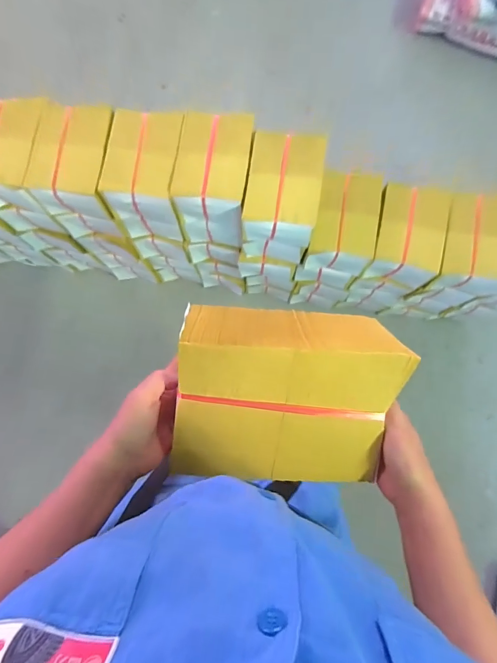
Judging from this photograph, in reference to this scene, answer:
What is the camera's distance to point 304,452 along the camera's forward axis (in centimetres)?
39.5

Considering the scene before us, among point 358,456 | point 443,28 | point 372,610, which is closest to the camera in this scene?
point 372,610

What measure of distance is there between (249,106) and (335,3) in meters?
0.503

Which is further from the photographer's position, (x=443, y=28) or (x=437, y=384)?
(x=443, y=28)

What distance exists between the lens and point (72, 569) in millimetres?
211

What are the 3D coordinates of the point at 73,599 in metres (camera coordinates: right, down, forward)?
(-0.092, 0.141, 0.194)

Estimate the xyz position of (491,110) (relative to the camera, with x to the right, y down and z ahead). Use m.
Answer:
(0.985, -0.894, 1.492)

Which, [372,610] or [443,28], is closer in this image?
[372,610]

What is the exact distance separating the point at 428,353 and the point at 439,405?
18.1 cm

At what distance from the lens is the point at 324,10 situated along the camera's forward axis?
4.796 feet

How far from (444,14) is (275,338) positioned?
1.697m

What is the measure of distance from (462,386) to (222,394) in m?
1.158

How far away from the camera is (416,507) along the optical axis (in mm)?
367

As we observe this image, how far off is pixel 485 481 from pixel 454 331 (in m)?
0.503

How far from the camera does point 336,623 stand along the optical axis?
208 mm

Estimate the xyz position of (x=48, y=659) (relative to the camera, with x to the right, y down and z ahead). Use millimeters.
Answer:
(-92, 150, 169)

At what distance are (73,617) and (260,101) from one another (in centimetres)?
173.6

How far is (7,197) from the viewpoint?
2.794 ft

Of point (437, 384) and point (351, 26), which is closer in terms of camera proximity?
point (437, 384)

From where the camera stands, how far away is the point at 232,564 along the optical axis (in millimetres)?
229

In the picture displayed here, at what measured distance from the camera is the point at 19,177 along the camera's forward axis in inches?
32.26

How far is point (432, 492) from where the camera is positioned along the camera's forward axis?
0.368 meters

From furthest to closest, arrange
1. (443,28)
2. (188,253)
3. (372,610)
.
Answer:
(443,28)
(188,253)
(372,610)
